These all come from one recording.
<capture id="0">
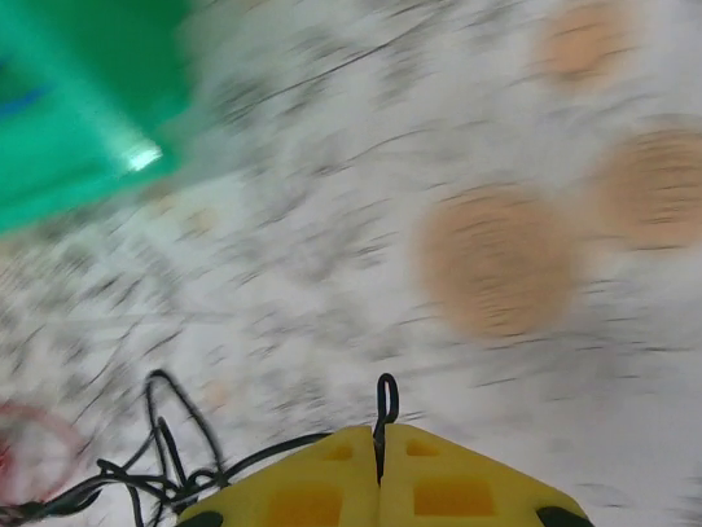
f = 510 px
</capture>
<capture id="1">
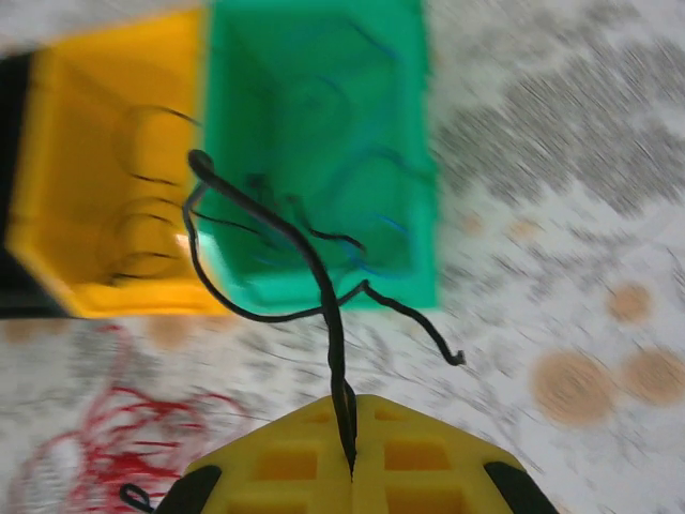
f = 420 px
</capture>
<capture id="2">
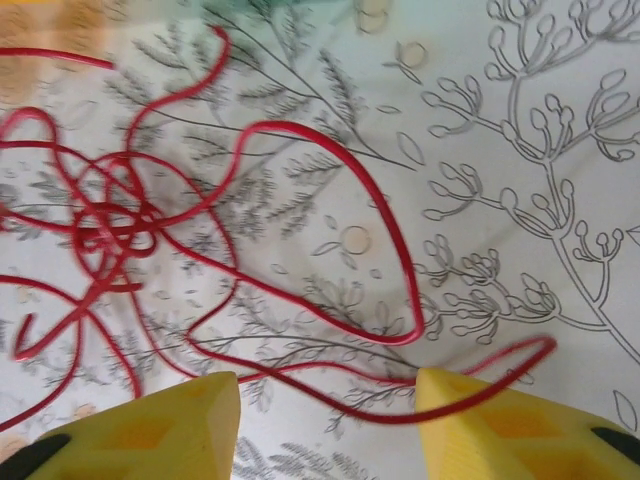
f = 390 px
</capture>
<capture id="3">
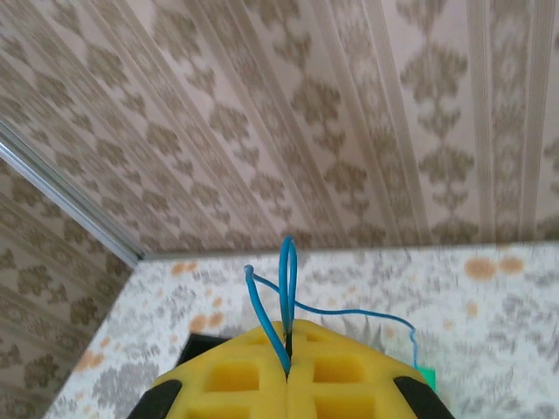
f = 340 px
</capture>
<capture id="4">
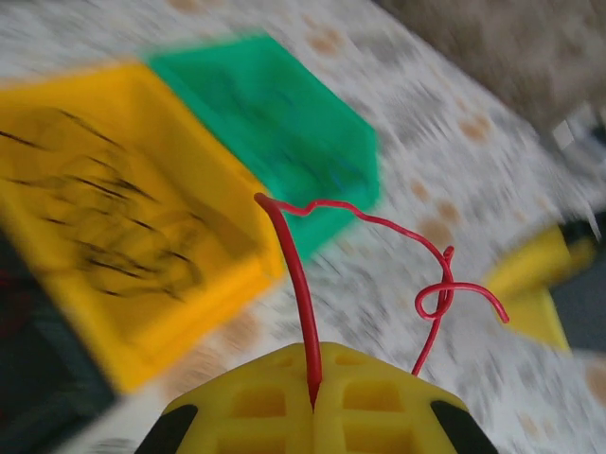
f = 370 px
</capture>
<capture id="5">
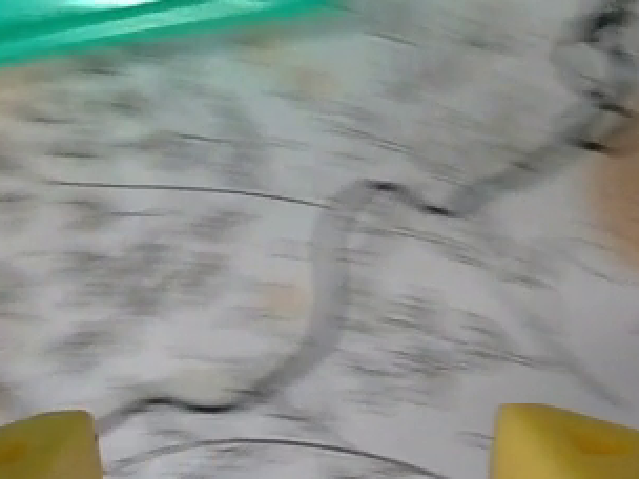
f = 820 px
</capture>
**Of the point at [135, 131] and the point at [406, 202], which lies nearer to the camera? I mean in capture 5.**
The point at [406, 202] is closer to the camera.

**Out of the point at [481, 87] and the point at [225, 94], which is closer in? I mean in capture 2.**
It looks like the point at [481, 87] is nearer.

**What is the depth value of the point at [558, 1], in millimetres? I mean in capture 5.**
About 181 millimetres from the camera.

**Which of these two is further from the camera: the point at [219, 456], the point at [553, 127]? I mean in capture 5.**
The point at [219, 456].

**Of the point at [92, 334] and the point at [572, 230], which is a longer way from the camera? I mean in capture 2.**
I'd go with the point at [92, 334].

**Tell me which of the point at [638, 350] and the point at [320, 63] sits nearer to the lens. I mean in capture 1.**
the point at [638, 350]

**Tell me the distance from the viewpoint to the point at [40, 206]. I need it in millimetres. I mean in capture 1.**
Estimated at 251 millimetres.

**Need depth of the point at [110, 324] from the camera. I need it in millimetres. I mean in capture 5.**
Depth: 225 millimetres.

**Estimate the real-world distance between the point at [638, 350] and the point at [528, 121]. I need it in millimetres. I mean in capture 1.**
Somewhere around 144 millimetres.

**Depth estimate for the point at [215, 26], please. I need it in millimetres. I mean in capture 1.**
234 millimetres from the camera.

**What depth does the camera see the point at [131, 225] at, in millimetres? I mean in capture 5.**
Around 223 millimetres.

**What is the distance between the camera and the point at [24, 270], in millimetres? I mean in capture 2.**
I'd estimate 175 millimetres.

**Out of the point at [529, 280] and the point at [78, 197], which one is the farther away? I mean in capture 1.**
The point at [78, 197] is the farther one.

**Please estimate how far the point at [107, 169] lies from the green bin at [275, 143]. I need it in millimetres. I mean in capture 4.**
I get 147 millimetres.

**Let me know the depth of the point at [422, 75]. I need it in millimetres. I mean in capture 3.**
Estimated at 378 millimetres.

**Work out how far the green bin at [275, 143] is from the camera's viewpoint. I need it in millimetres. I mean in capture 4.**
Somewhere near 354 millimetres.

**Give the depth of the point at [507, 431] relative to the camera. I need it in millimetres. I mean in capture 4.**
Maybe 279 millimetres.

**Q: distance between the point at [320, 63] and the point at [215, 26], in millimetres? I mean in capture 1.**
Somewhere around 74 millimetres.

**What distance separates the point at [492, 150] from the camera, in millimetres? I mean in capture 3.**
Estimated at 421 millimetres.

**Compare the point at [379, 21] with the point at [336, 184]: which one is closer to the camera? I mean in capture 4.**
the point at [336, 184]

